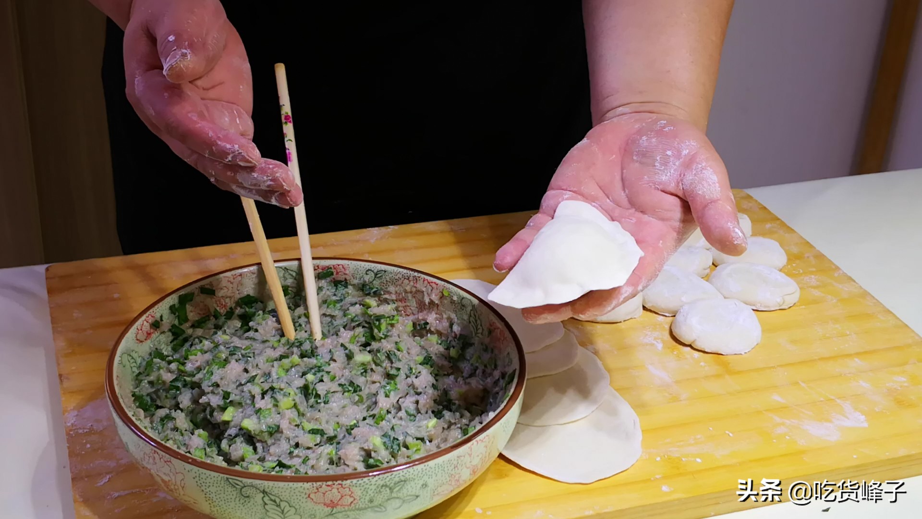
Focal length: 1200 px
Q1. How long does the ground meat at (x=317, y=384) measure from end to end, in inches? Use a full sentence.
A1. The real-world length of the ground meat at (x=317, y=384) comes to approximately 9in.

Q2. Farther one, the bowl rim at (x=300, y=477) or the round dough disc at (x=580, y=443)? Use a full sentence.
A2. Between the bowl rim at (x=300, y=477) and the round dough disc at (x=580, y=443), the more distant from the lens is the round dough disc.

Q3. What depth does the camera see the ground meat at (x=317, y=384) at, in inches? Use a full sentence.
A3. The distance from the camera to the ground meat at (x=317, y=384) is 29in.

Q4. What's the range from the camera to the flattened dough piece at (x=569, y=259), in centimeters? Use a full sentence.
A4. Looking through the camera, the flattened dough piece at (x=569, y=259) is about 71cm away.

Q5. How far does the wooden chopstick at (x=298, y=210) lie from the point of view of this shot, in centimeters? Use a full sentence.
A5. The camera sees the wooden chopstick at (x=298, y=210) at a depth of 80cm.

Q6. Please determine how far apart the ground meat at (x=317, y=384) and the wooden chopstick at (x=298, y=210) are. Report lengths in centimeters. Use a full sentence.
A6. The Euclidean distance from the ground meat at (x=317, y=384) to the wooden chopstick at (x=298, y=210) measures 12cm.

